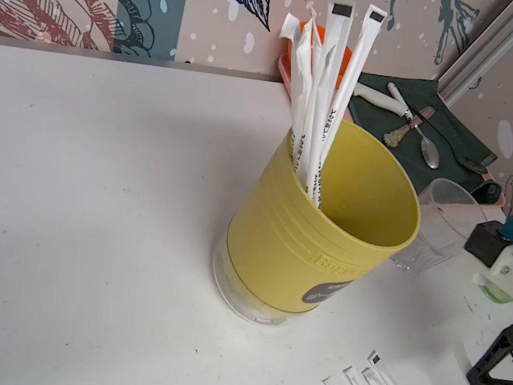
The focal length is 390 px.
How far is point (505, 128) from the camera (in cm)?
72.6
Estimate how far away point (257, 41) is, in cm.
60.2
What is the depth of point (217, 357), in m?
0.345
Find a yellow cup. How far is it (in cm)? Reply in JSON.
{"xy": [292, 253], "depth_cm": 28.3}
